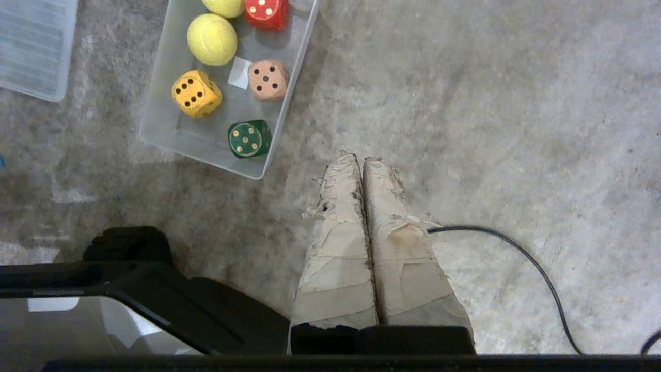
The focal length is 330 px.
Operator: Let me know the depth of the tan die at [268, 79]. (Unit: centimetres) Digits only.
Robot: 45.7
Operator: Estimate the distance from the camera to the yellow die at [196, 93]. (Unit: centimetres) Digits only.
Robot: 45.8
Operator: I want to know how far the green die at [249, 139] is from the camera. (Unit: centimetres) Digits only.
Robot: 46.5
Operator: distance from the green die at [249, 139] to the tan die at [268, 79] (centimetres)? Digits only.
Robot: 8.6
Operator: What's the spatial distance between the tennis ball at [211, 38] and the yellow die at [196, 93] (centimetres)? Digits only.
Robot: 7.6
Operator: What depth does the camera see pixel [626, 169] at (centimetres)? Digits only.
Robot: 50.5
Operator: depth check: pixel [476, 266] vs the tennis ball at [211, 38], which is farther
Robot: pixel [476, 266]
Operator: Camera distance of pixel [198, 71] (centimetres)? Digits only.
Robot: 46.6
